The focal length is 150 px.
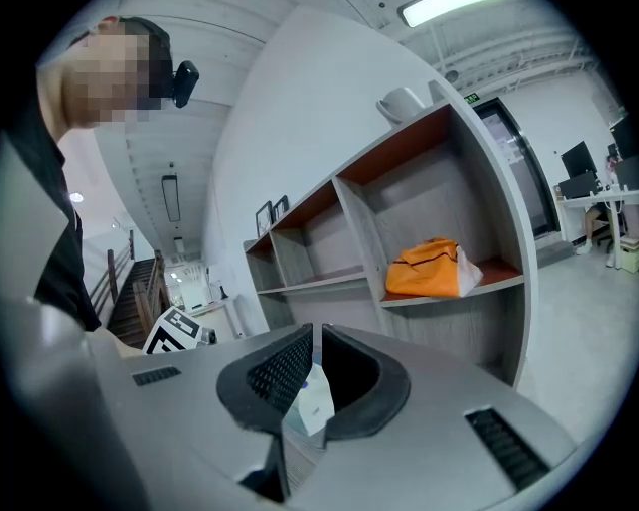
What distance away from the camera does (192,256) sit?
13.226ft

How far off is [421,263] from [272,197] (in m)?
0.692

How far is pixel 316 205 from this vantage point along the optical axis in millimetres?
429

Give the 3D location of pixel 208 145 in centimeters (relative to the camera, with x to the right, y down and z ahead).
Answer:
(-140.3, -139.3, 141.0)

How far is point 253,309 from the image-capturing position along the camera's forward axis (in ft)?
4.088

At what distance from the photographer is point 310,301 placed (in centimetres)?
64.5

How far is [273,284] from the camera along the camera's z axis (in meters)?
0.779

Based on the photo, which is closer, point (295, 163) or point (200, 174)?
point (295, 163)

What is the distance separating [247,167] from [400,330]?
45.44 inches

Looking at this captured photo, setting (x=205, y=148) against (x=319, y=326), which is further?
(x=205, y=148)

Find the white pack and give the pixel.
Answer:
(310, 401)

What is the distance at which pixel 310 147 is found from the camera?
483 millimetres

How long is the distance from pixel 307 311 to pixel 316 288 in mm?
163

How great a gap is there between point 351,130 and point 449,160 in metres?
0.281

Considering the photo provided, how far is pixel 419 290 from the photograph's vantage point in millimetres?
224

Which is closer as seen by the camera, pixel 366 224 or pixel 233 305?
pixel 366 224

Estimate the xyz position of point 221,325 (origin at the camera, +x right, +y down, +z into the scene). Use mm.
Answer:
(-745, 537, 988)

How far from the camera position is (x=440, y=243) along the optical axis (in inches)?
8.11
